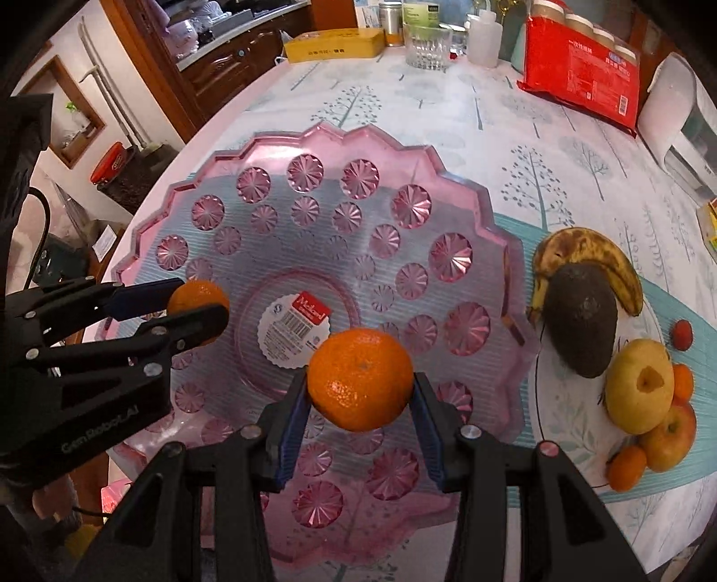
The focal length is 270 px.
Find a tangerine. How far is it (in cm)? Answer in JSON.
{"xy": [359, 376], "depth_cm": 10.2}
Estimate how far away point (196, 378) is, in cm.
16.9
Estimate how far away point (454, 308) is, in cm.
14.6
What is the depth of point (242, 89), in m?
1.008
